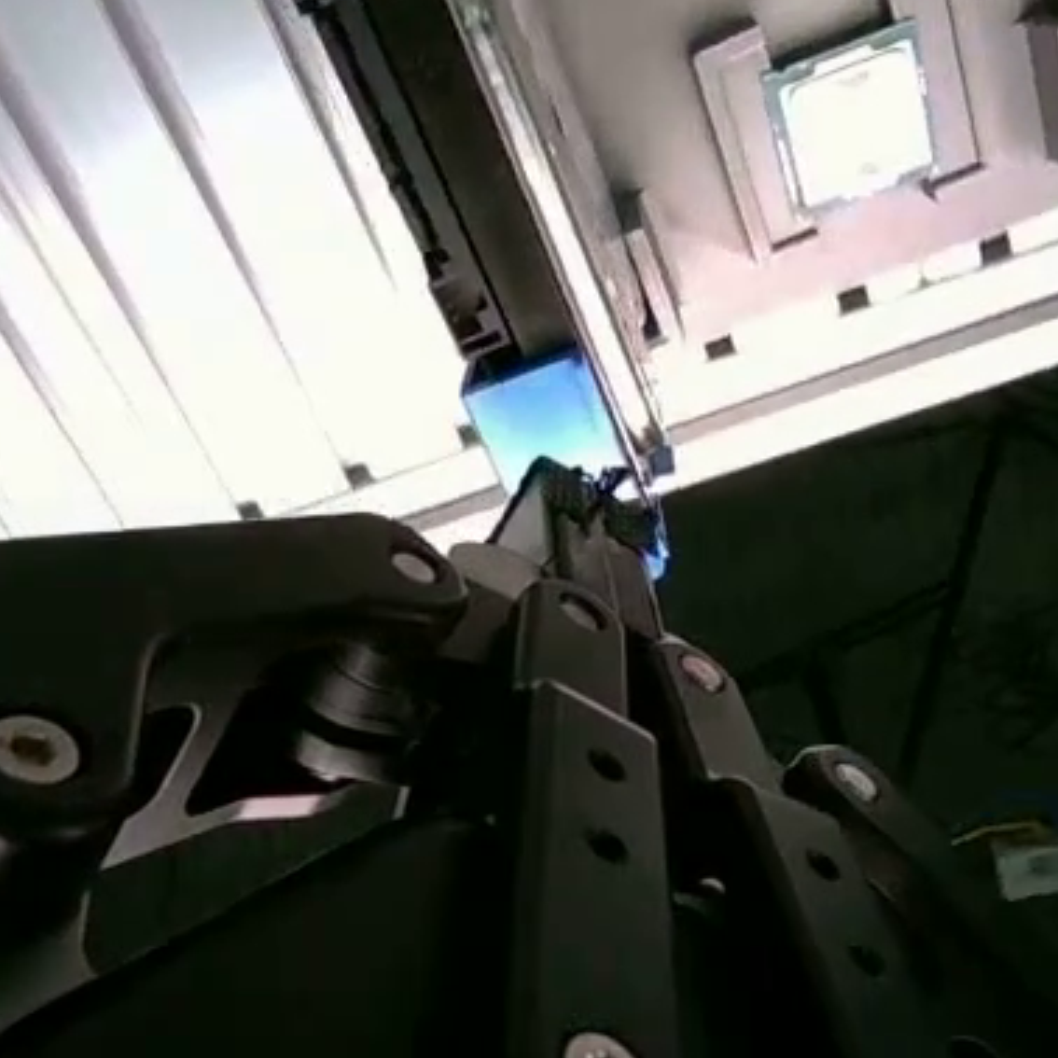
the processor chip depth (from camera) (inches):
11
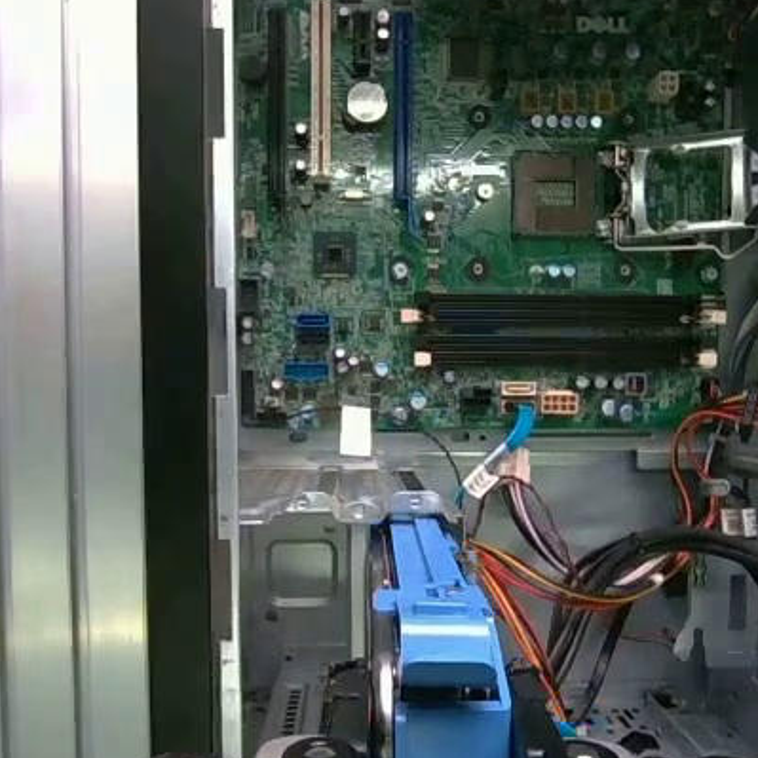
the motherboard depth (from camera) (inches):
15
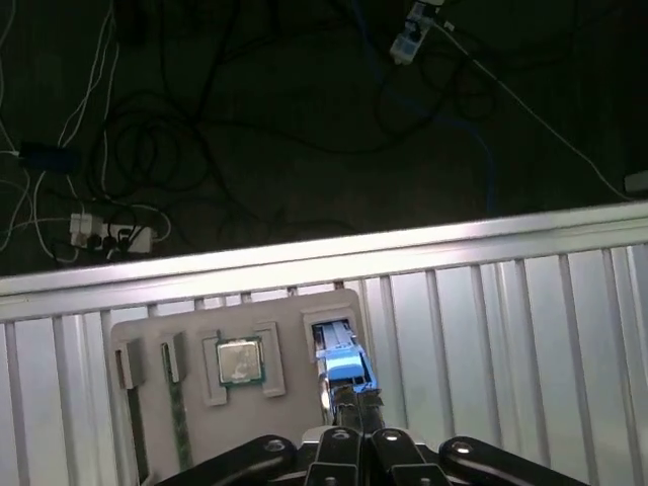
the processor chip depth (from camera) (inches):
12
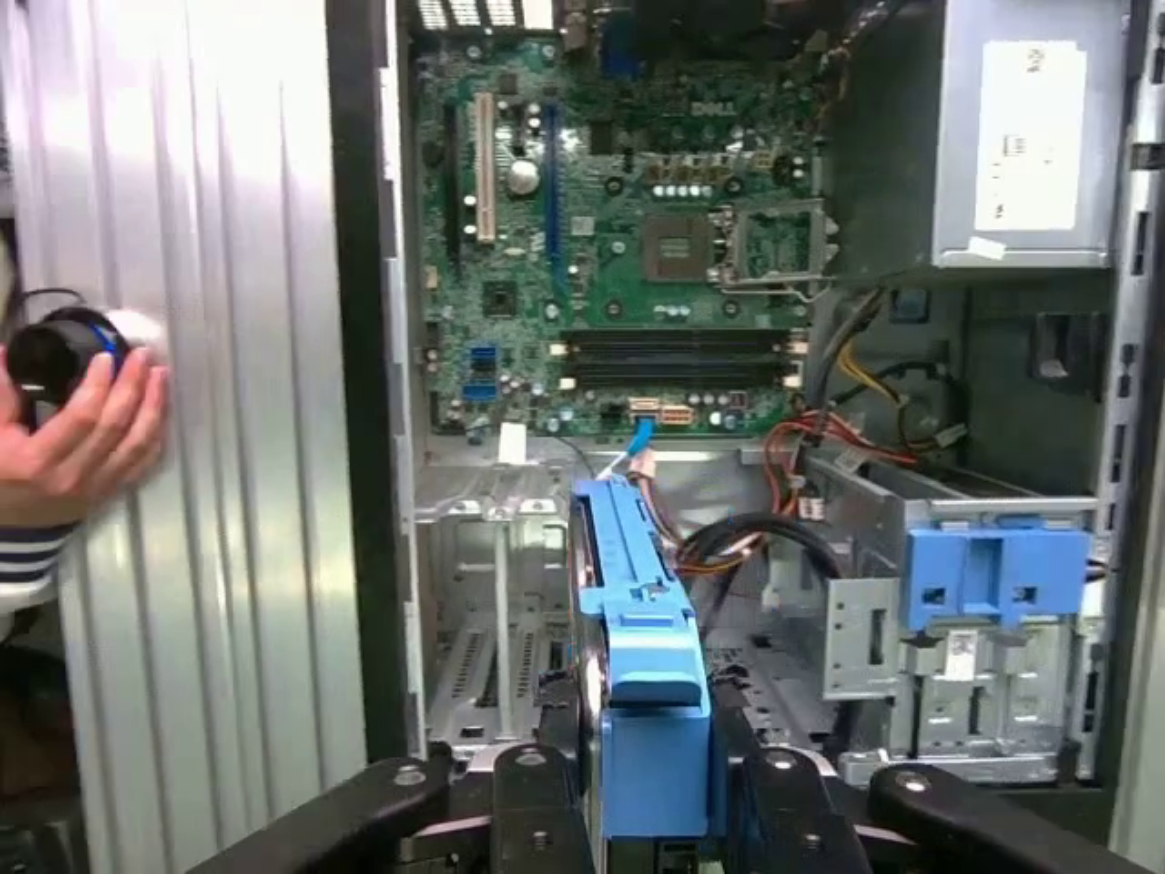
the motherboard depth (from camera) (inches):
18
